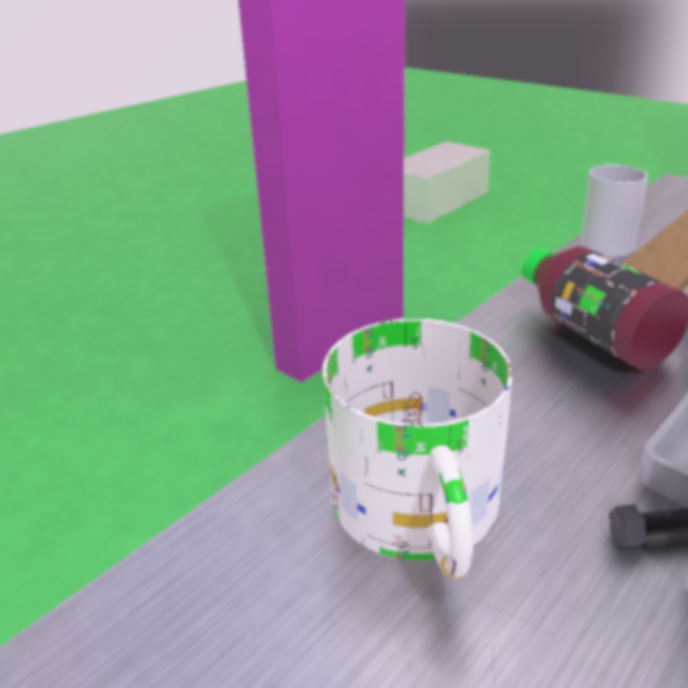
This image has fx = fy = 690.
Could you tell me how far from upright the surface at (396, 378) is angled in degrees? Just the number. 0
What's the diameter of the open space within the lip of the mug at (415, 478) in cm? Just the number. 9
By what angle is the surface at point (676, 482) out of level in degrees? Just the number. 89
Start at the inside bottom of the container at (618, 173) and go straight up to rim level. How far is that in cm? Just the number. 7
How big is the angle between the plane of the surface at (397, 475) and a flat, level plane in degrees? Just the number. 90
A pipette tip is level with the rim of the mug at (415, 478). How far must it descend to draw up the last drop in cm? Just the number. 8
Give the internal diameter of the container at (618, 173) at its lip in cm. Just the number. 5
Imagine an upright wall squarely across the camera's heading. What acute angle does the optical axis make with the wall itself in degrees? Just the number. 58
